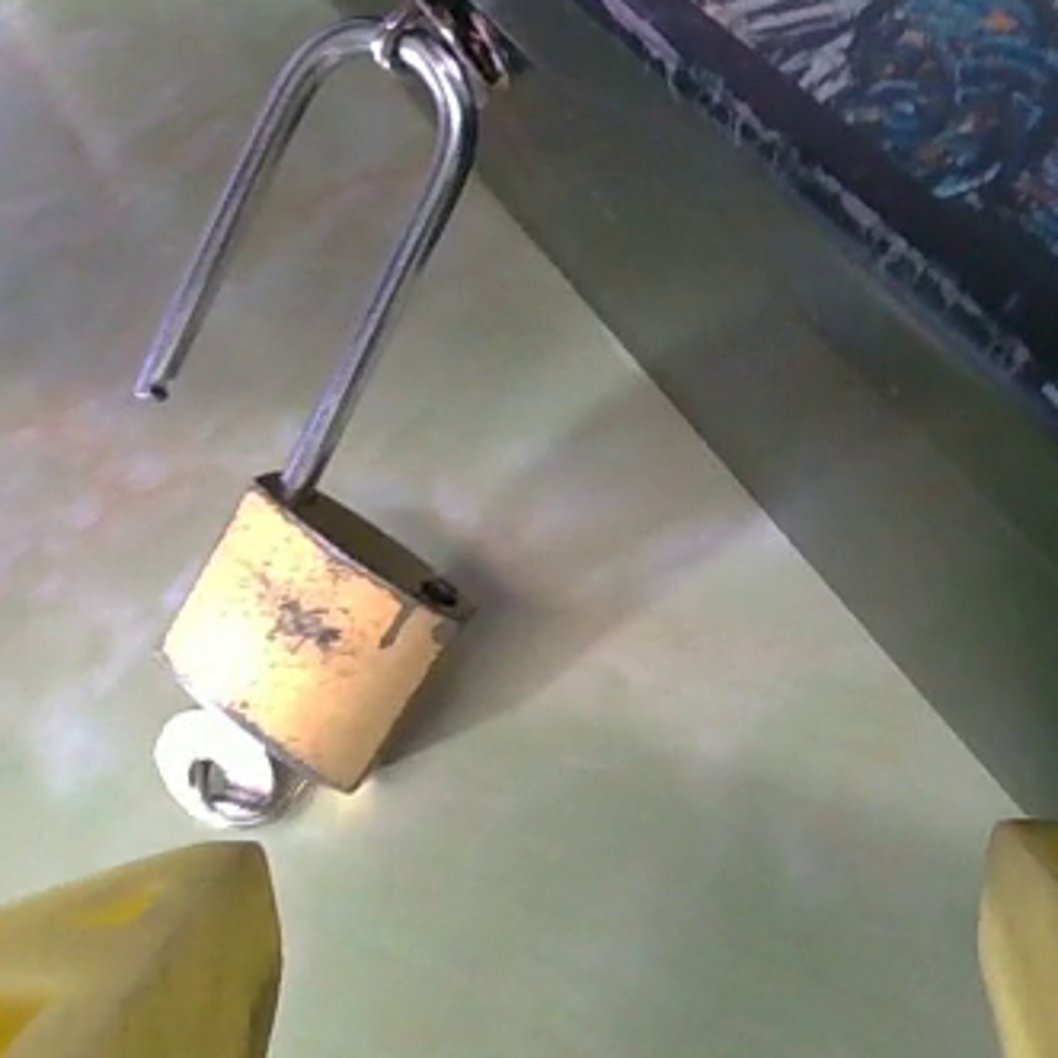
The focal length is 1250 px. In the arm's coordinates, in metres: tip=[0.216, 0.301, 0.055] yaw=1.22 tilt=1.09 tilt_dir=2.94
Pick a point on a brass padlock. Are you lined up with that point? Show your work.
Brass padlock: at (314, 631)
Where the gripper would land if lowered straight down: (751, 1006)
Error right in the image ≈ -0.043 m
Error up in the image ≈ 0.038 m
Image right, in the arm's axes = (cos(yaw), sin(yaw)) = (cos(1.22), sin(1.22)) = (0.344, 0.939)
Image up, in the arm's axes = (-sin(yaw), cos(yaw)) = (-0.939, 0.344)
Move = error right × image right + error up × image up = -0.043 × (0.344, 0.939) + 0.038 × (-0.939, 0.344) = (-0.050, -0.027) m
Target = tip + move = (0.216, 0.301) + (-0.050, -0.027) = (0.166, 0.274) m
Length of the move = √((-0.050)² + (-0.027)²) = 0.057 m
Lined up (within 0.02 m)? 0.057 ≥ 0.02, so no
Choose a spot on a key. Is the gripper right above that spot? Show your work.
Key: at (231, 768)
Where the gripper would land if lowered straight down: (751, 1006)
Error right in the image ≈ -0.062 m
Error up in the image ≈ 0.030 m
Image right, in the arm's axes = (cos(yaw), sin(yaw)) = (cos(1.22), sin(1.22)) = (0.344, 0.939)
Image up, in the arm's axes = (-sin(yaw), cos(yaw)) = (-0.939, 0.344)
Move = error right × image right + error up × image up = -0.062 × (0.344, 0.939) + 0.030 × (-0.939, 0.344) = (-0.049, -0.048) m
Target = tip + move = (0.216, 0.301) + (-0.049, -0.048) = (0.167, 0.253) m
Length of the move = √((-0.049)² + (-0.048)²) = 0.069 m
Lined up (within 0.02 m)? 0.069 ≥ 0.02, so no
